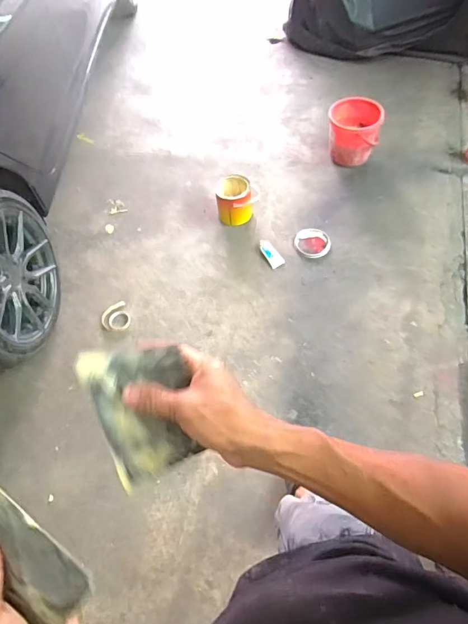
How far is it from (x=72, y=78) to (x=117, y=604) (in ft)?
6.468

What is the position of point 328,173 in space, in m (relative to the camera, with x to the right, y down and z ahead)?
(0.448, -0.655, 2.010)

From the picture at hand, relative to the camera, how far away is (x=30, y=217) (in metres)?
1.527

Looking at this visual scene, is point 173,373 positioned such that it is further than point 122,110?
No

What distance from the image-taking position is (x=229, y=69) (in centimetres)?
253.8

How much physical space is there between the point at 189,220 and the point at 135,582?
1380 millimetres

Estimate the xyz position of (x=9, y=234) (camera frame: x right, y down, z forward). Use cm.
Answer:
(-75.8, -26.0, 142.7)

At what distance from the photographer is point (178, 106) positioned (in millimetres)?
2384

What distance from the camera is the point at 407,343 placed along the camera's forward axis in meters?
1.533

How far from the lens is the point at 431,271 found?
1.703 m

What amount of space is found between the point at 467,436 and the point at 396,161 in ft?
4.184

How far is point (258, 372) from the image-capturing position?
152.6cm

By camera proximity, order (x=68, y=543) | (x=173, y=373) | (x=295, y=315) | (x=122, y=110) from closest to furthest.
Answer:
(x=173, y=373)
(x=68, y=543)
(x=295, y=315)
(x=122, y=110)

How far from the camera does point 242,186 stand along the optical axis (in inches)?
73.32

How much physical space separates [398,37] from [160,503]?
2613 millimetres

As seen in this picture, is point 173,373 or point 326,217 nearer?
point 173,373

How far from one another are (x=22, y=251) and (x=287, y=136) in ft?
4.614

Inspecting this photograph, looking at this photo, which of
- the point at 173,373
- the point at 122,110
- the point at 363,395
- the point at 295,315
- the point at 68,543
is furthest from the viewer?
the point at 122,110

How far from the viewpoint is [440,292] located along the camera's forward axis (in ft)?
5.460

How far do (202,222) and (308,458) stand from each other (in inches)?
64.73

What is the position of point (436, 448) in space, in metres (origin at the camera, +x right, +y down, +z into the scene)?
(0.669, 0.451, 1.399)

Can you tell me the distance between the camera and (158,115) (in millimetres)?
2347

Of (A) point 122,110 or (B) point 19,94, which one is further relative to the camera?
(A) point 122,110
